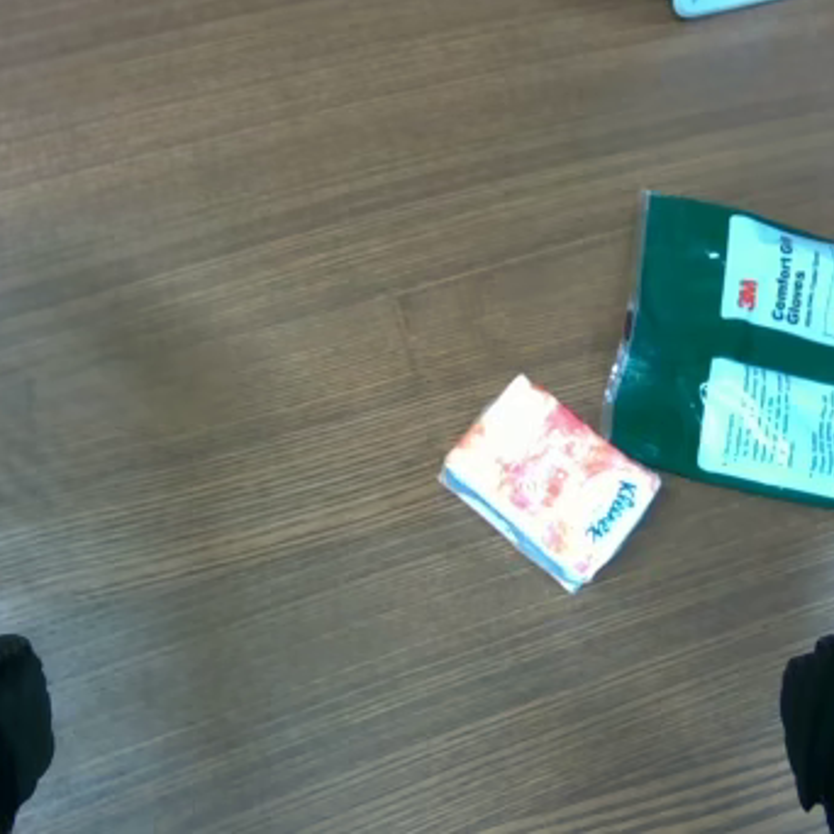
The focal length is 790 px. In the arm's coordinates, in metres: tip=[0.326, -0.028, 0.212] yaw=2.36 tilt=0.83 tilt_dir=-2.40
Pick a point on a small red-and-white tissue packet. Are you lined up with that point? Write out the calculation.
Small red-and-white tissue packet: at (537, 471)
Where the gripper would land if lowered vertically: (397, 695)
Gap right in the image ≈ 0.053 m
Gap up in the image ≈ 0.083 m
Image right, in the arm's axes = (cos(yaw), sin(yaw)) = (cos(2.36), sin(2.36)) = (-0.710, 0.704)
Image up, in the arm's axes = (-sin(yaw), cos(yaw)) = (-0.704, -0.710)
Move = gap right * image right + gap up * image up = 0.053 * (-0.710, 0.704) + 0.083 * (-0.704, -0.710) = (-0.096, -0.022) m
New position = tip + move = (0.326, -0.028) + (-0.096, -0.022) = (0.230, -0.050) m
Distance to move = sqrt((-0.096)^2 + (-0.022)^2) = 0.098 m
Lined up (within 0.02 m)? 0.098 >= 0.02, so no
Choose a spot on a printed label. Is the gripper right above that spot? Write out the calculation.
Printed label: at (830, 293)
Where the gripper would land if lowered vertically: (397, 695)
Gap right in the image ≈ 0.201 m
Gap up in the image ≈ 0.178 m
Image right, in the arm's axes = (cos(yaw), sin(yaw)) = (cos(2.36), sin(2.36)) = (-0.710, 0.704)
Image up, in the arm's axes = (-sin(yaw), cos(yaw)) = (-0.704, -0.710)
Move = gap right * image right + gap up * image up = 0.201 * (-0.710, 0.704) + 0.178 * (-0.704, -0.710) = (-0.268, 0.015) m
New position = tip + move = (0.326, -0.028) + (-0.268, 0.015) = (0.058, -0.013) m
Distance to move = sqrt((-0.268)^2 + 0.015^2) = 0.268 m
Lined up (within 0.02 m)? 0.268 >= 0.02, so no
